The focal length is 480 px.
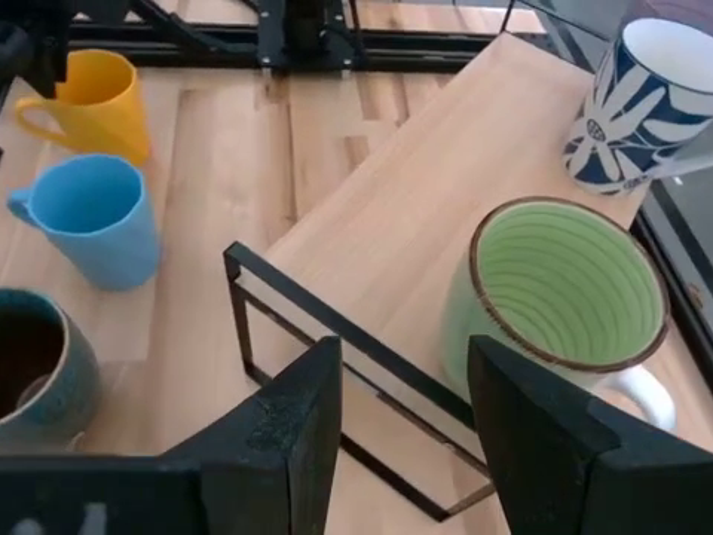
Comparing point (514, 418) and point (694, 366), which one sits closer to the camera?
point (514, 418)

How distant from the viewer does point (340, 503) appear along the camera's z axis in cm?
38.0

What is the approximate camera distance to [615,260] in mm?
226

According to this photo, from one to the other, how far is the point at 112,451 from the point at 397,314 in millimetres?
260

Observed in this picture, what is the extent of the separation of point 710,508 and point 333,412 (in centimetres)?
5.8

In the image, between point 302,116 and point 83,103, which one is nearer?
point 83,103

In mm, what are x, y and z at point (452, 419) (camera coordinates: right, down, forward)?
(49, 78, 245)

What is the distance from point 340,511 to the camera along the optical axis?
0.38 meters

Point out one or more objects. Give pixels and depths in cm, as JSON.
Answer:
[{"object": "patterned mug", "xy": [666, 97], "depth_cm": 30.0}, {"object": "green mug", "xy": [563, 297], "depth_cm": 25.3}]

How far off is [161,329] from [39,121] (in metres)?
0.31

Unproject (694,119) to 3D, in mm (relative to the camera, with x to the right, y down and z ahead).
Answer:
(220, -96, 309)

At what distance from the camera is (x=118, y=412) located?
0.40 meters

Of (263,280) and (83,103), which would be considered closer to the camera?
(263,280)

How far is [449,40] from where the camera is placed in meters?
0.73

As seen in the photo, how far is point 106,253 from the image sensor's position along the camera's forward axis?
40.1 cm

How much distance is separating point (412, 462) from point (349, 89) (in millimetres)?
481

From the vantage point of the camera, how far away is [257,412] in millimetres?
69

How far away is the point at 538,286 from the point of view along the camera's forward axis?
26.0cm
